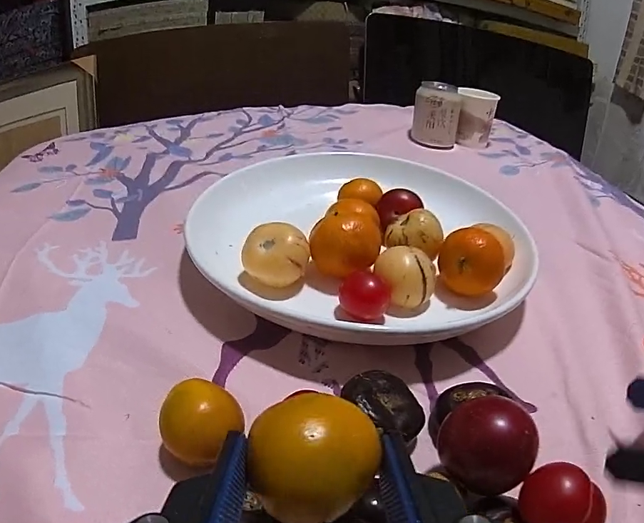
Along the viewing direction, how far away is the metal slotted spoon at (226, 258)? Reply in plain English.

I can't tell, because I don't see any metal slotted spoon.

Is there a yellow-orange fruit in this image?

yes

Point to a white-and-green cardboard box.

I don't see a white-and-green cardboard box.

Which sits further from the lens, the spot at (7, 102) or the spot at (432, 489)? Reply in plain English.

My answer is the spot at (7, 102).

